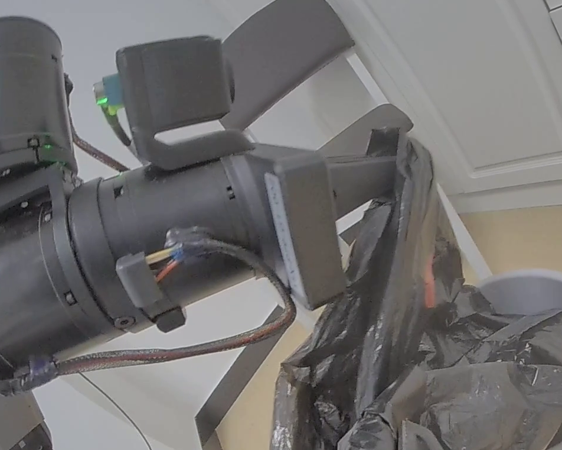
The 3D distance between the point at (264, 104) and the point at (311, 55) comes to 165 millimeters.
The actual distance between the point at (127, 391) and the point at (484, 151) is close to 1252 millimeters.
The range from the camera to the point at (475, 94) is 557 millimeters.
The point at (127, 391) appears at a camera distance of 899 millimeters.
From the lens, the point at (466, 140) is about 656 millimeters away.
